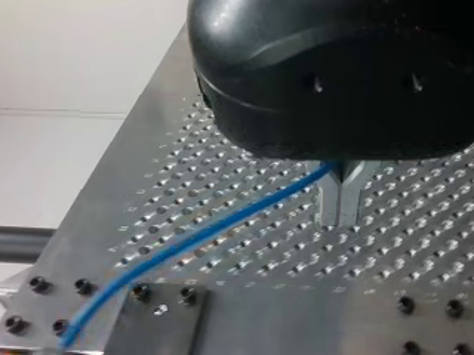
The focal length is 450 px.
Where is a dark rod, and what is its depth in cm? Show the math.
Location: (14, 243)
Edges: (19, 228), (19, 262)
Size in the image = 262 - 228 = 34 px
Physical size ≈ 2.8 cm
Depth = focal length * physical size / size in the image = 450 * 2.8 / 34 = 37.1 cm
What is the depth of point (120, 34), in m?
1.401
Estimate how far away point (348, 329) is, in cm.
28.0
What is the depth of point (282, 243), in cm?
33.0
